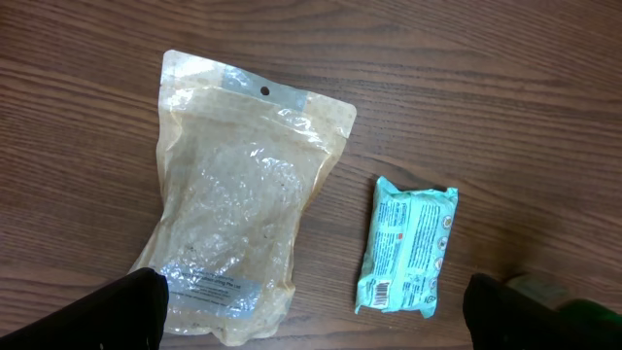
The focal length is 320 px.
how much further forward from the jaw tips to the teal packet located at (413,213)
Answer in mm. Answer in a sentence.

Moving straight along its axis, the tool tip reaches the level of the teal packet located at (413,213) after 162 mm.

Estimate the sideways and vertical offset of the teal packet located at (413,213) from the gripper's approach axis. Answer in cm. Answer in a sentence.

The gripper should go 8.9 cm to the right and 7.8 cm down.

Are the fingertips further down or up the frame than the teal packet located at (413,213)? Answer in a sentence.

In the frame, the fingertips appear further down.

